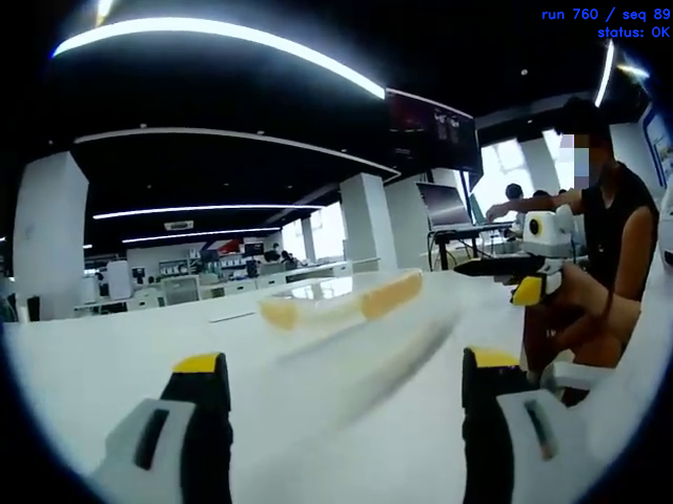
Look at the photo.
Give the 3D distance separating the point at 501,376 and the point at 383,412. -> Around 0.09 metres
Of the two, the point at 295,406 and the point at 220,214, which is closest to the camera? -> The point at 295,406
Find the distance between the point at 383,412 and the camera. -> Around 0.12 metres
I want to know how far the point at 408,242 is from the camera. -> Around 4.76 metres
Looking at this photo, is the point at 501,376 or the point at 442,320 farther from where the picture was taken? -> The point at 442,320
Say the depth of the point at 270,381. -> Around 0.18 metres
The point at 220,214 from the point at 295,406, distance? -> Around 5.74 metres
